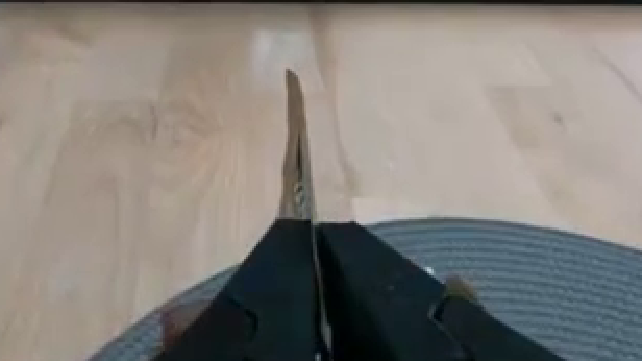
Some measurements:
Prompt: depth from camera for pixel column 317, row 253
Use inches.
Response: roughly 3.7 inches

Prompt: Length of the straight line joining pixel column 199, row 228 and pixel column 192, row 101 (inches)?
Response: roughly 4.0 inches

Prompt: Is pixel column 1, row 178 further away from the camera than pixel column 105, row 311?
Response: yes

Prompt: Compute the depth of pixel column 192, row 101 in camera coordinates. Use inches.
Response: roughly 14.7 inches

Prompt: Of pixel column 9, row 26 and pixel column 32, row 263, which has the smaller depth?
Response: pixel column 32, row 263

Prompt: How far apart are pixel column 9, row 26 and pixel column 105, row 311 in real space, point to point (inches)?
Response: roughly 10.1 inches

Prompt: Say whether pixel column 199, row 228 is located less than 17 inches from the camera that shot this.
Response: yes

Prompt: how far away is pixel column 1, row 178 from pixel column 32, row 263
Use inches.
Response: roughly 2.4 inches

